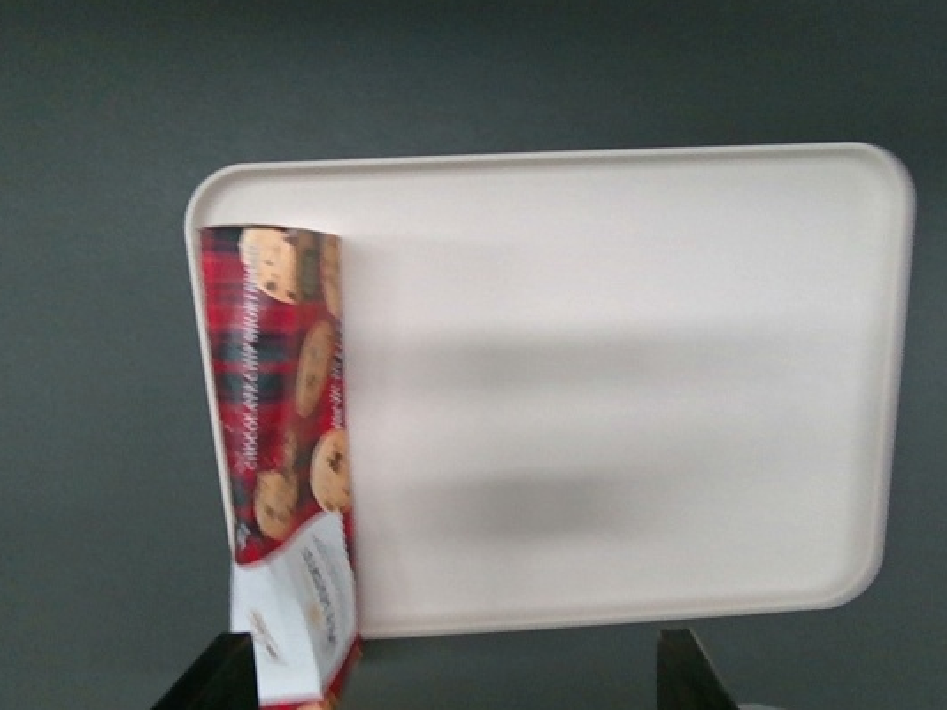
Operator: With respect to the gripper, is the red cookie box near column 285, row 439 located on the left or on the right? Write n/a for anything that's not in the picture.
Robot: left
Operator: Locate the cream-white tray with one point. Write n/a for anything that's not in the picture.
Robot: column 638, row 385
